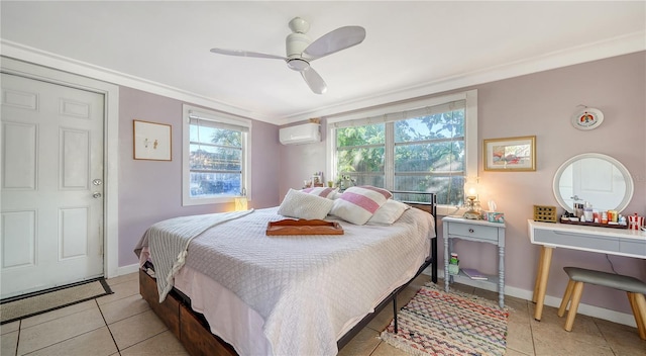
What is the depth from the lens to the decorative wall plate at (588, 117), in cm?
213.5
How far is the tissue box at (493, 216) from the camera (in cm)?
232.1
